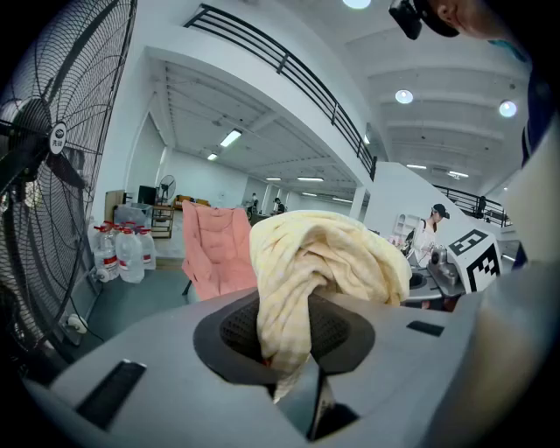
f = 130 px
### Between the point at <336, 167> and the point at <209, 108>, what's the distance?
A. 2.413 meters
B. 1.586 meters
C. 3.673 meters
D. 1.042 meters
C

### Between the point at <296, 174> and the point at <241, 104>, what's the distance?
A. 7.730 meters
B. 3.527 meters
B

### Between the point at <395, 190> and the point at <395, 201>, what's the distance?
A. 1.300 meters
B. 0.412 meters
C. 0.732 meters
B

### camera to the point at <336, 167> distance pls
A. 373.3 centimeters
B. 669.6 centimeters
A

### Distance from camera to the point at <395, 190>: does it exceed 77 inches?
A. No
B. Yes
B

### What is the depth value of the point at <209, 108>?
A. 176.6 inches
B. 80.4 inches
B

